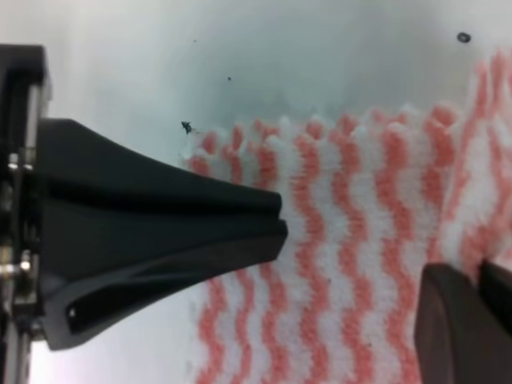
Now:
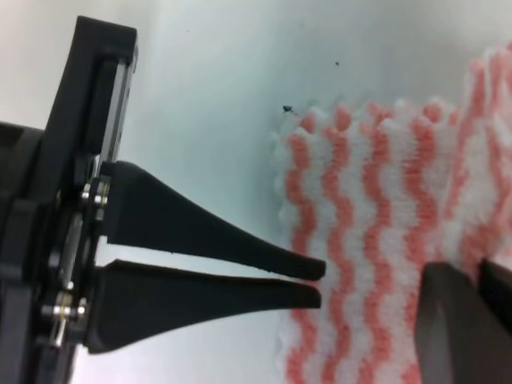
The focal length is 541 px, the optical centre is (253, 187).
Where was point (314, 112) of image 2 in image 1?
[216, 130]
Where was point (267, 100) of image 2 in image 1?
[169, 120]
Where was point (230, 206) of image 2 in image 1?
hidden
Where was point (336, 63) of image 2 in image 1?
[232, 82]
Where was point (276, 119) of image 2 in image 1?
[179, 138]
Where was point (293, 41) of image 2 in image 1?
[190, 61]
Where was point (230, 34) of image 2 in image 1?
[131, 55]
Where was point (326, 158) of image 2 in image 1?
[227, 175]
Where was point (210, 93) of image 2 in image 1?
[115, 114]
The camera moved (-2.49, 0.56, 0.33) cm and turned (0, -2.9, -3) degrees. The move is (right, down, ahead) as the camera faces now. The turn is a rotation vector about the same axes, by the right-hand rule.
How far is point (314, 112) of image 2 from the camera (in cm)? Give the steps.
Same point in image 1: (216, 130)
Lens distortion: small
With the camera's turn undone = (216, 130) rotated by (0, 2.9, 3) degrees = (246, 129)
Disparity in x = 246 - 314 = -68 px
Pixels from centre = 246 - 253 = -7 px
Depth = (focal length · move right - pixels from centre · move ahead) / disparity = (541 · (-2.49) - (-7) · 0.33) / (-68) = (-1347.09 - (-2.31)) / (-68) = -1344.78 / (-68) = 19.8 cm
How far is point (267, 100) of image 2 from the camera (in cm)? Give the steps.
Same point in image 1: (169, 120)
Lens distortion: small
With the camera's turn undone = (169, 120) rotated by (0, 2.9, 3) degrees = (200, 117)
Disparity in x = 200 - 267 = -67 px
Pixels from centre = 200 - 253 = -53 px
Depth = (focal length · move right - pixels from centre · move ahead) / disparity = (541 · (-2.49) - (-53) · 0.33) / (-67) = (-1347.09 - (-17.49)) / (-67) = -1329.6 / (-67) = 19.8 cm
